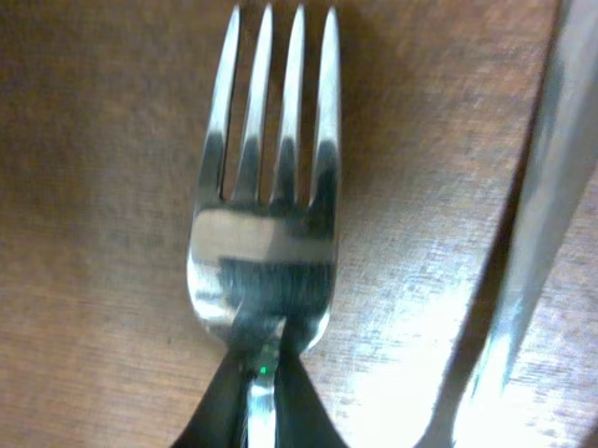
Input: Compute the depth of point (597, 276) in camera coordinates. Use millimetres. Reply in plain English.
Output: Looking through the camera, point (597, 276) is about 87 mm away.
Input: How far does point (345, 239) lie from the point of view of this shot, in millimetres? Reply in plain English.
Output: Seen from the camera, point (345, 239) lies at a depth of 87 mm.
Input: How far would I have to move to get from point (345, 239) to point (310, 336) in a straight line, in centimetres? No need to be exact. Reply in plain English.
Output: Point (310, 336) lies at a distance from point (345, 239) of about 2 cm.
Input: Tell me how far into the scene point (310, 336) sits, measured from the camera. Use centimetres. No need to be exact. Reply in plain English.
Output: In this image, the depth of point (310, 336) is roughly 8 cm.
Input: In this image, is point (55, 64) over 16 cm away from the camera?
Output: nope
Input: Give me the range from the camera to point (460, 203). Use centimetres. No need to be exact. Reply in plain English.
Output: Looking through the camera, point (460, 203) is about 8 cm away.
